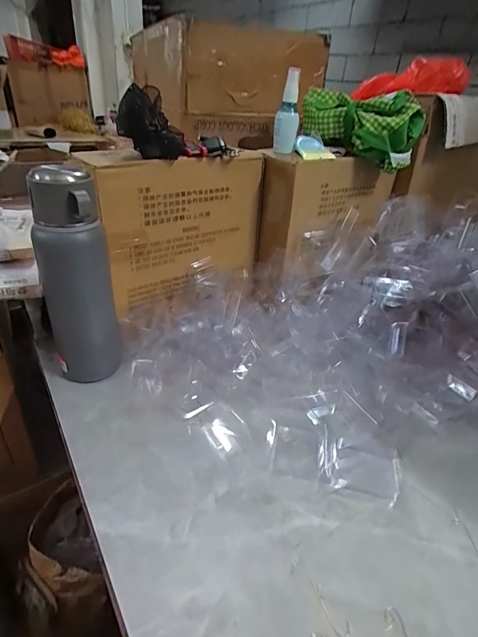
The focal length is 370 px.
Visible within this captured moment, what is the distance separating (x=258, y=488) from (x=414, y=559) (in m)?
0.158

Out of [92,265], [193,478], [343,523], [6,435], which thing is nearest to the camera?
[343,523]

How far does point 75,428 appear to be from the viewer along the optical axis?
0.464 m

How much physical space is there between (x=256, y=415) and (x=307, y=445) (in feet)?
0.250

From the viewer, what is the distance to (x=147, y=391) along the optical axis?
1.689 feet

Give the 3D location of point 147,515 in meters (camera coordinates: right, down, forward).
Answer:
(-0.092, 0.198, 0.375)

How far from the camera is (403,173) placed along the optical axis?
2.405 ft

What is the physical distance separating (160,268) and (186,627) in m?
0.457

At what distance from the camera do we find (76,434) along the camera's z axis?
1.496 feet

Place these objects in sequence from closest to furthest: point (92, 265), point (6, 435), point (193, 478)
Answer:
1. point (193, 478)
2. point (92, 265)
3. point (6, 435)

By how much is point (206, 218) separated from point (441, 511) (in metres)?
0.508

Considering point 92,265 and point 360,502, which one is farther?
point 92,265

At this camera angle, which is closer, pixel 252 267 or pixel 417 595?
pixel 417 595

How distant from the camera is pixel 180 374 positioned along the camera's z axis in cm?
53.9

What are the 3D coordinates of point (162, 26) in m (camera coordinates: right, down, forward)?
(-0.164, -0.629, 0.802)

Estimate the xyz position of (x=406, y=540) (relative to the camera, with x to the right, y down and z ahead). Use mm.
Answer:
(162, 216, 362)

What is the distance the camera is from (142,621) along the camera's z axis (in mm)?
294

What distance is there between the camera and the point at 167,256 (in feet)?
1.971

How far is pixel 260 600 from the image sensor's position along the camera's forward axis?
1.023ft

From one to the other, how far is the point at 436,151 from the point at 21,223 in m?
0.768

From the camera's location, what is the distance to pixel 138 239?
0.562m

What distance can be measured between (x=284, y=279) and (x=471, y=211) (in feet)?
1.120

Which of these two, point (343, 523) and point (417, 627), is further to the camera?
point (343, 523)
